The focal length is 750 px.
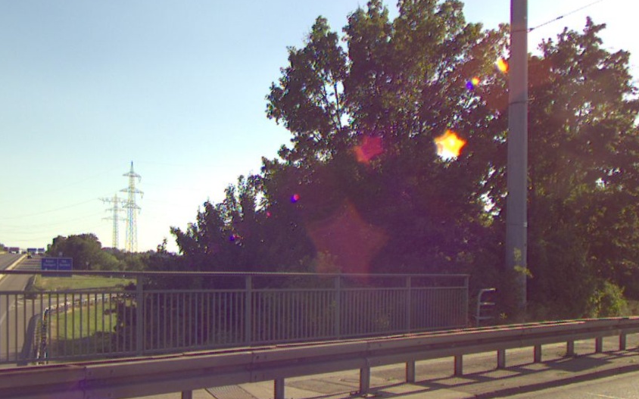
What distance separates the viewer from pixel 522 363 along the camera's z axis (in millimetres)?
12762

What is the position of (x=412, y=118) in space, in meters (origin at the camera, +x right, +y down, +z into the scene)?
(2.89, -2.51, 26.17)

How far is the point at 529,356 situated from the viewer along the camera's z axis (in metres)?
14.0

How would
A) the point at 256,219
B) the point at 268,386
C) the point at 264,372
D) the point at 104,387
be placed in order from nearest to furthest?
1. the point at 104,387
2. the point at 264,372
3. the point at 268,386
4. the point at 256,219

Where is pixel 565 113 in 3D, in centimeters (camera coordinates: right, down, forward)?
(868, -289, 3027)

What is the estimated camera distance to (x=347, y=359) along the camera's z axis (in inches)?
340

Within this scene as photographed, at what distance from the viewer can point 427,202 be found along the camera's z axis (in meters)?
24.8

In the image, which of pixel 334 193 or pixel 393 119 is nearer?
pixel 334 193

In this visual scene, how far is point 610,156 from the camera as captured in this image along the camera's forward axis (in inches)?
1147

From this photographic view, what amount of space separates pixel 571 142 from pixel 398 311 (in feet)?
45.1

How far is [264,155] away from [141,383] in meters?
21.4

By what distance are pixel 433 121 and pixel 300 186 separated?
17.0 feet

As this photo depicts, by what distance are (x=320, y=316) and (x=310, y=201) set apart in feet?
23.8

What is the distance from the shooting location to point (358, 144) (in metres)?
26.7

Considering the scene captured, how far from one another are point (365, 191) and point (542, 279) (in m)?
5.62

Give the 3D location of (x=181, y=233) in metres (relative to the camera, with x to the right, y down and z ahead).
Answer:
(-4.24, 0.97, 23.02)

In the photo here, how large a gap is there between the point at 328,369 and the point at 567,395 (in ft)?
12.0

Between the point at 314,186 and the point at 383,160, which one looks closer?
the point at 314,186

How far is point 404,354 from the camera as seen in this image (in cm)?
953

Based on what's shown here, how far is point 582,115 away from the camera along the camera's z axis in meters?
31.2

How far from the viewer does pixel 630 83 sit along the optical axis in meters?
30.8

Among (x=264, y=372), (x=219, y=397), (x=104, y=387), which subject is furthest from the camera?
(x=219, y=397)
